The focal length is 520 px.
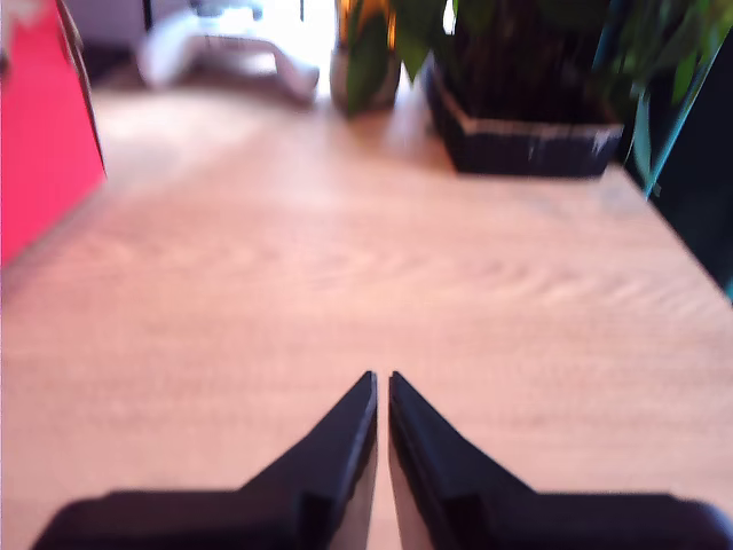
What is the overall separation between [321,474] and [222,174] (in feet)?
1.086

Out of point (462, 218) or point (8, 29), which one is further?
point (462, 218)

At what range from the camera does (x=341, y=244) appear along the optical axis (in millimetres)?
327

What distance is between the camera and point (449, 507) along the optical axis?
69 mm

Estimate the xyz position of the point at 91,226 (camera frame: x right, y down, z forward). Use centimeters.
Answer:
(-17.2, -3.0, 31.9)

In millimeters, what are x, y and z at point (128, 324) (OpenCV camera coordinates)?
(-121, 25, 260)

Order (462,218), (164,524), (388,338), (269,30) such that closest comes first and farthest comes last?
1. (164,524)
2. (388,338)
3. (462,218)
4. (269,30)

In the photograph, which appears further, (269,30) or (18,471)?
(269,30)

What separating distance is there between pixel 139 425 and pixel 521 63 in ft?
1.192

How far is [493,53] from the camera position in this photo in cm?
39.5

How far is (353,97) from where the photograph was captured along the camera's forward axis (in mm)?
445

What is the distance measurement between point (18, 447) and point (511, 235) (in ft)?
0.952

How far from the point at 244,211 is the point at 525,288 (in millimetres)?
186

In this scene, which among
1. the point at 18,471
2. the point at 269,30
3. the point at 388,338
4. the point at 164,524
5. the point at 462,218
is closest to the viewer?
the point at 164,524

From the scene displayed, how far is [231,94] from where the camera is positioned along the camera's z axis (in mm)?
492

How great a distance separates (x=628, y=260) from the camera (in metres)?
0.338

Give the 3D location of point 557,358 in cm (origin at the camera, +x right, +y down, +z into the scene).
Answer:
(9.4, 4.2, 26.6)

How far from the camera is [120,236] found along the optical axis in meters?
0.314

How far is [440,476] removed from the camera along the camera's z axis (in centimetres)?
8.2

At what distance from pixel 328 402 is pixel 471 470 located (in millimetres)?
156

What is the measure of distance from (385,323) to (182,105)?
0.312m

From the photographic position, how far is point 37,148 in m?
0.271

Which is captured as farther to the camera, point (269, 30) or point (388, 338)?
point (269, 30)
